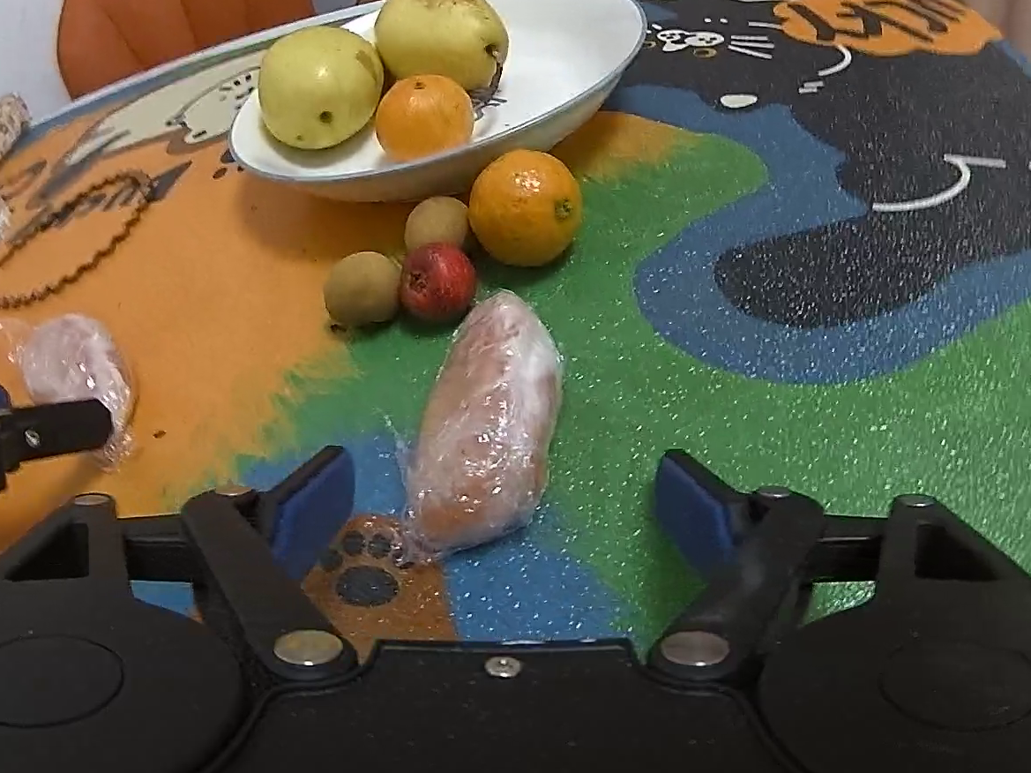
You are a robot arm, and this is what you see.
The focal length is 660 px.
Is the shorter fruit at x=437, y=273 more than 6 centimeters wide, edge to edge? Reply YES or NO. NO
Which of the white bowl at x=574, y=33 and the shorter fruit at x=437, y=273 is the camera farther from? the white bowl
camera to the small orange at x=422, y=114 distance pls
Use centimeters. 26 centimeters
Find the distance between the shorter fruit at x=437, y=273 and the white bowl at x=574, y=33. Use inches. 7 inches
